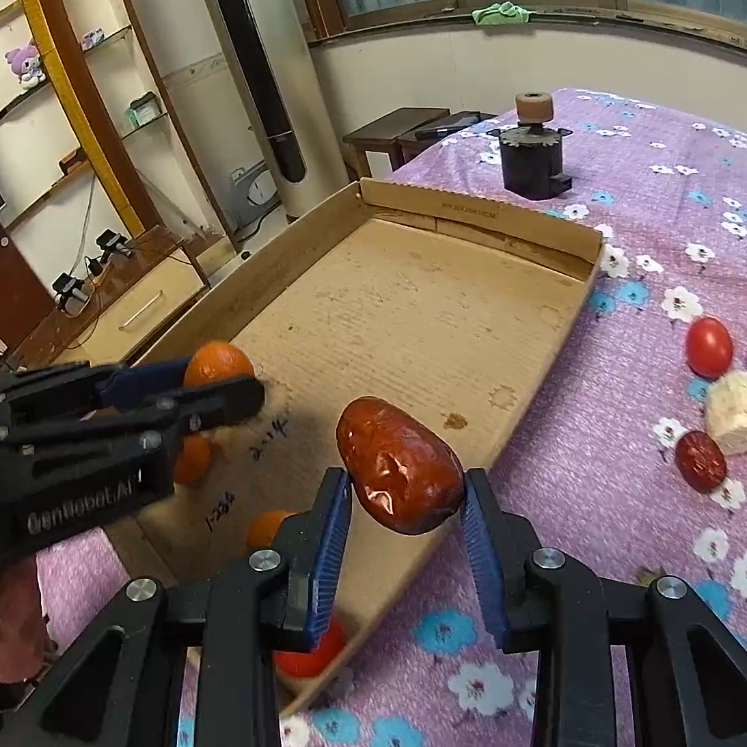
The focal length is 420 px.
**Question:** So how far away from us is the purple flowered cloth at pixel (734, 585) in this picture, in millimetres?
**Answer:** Depth: 124 mm.

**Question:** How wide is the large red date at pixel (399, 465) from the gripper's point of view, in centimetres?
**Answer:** It measures about 2.7 cm.

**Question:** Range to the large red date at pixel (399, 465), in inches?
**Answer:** About 4.1 in from the camera.

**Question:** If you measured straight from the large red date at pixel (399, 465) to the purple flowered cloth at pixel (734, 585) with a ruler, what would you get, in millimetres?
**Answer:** Roughly 164 mm.

